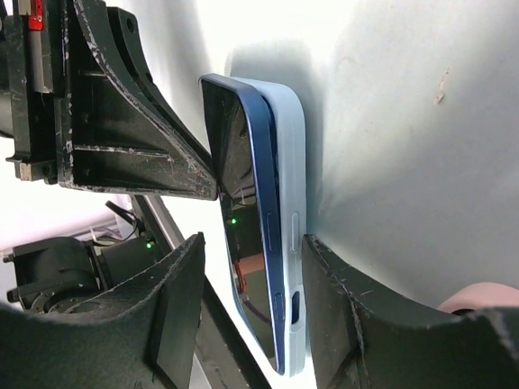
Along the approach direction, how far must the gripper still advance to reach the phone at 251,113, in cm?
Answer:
2.5 centimeters along the approach axis.
